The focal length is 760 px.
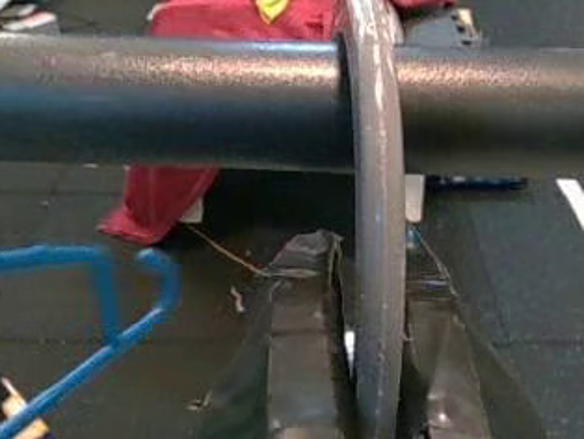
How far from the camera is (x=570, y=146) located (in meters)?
0.123

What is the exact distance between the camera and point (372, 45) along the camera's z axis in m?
0.082

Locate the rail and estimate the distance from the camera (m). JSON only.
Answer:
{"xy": [13, 103], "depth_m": 0.119}

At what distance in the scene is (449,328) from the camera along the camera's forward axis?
0.256ft

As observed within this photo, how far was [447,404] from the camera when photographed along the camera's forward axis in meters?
0.071

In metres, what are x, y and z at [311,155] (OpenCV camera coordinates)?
(0.003, -0.011, 0.123)

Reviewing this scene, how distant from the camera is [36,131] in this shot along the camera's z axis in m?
0.122

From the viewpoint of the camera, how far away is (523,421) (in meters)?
0.073

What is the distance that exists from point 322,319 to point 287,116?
45mm

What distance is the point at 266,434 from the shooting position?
69 millimetres

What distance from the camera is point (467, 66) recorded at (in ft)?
0.406

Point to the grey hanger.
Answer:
(378, 266)

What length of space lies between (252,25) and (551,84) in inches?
43.60

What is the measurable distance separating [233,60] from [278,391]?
6.4cm

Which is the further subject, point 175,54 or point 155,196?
point 155,196

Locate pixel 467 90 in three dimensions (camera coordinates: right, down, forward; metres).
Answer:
(0.029, -0.021, 0.122)

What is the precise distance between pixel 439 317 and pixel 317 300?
0.046 feet
